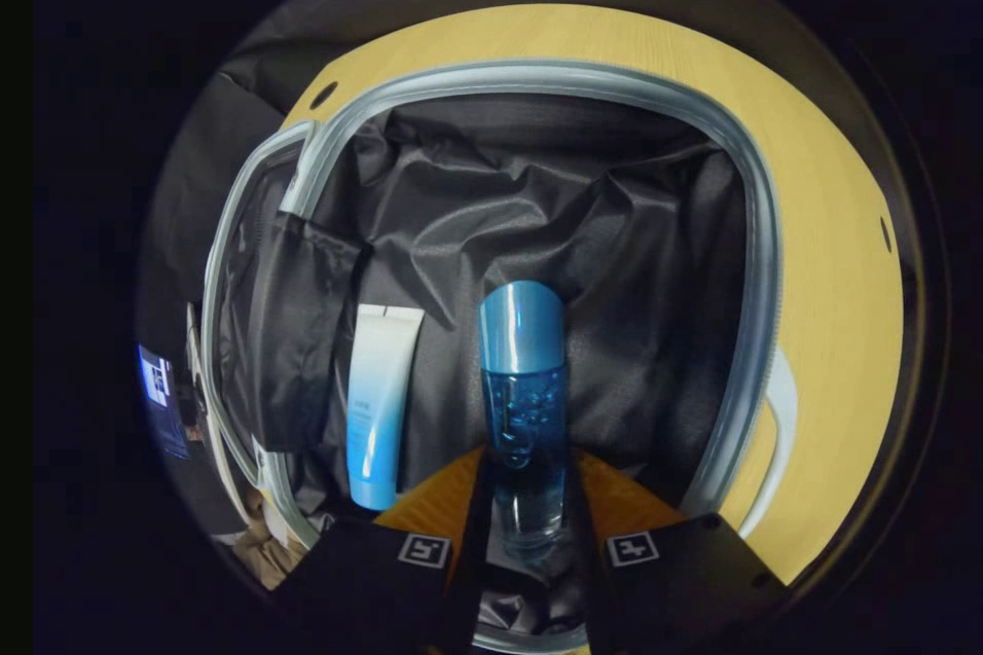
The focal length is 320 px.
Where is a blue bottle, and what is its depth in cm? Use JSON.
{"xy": [523, 372], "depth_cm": 13.0}
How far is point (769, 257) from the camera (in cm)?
9.0
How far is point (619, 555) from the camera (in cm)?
5.7
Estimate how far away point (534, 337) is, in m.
0.13
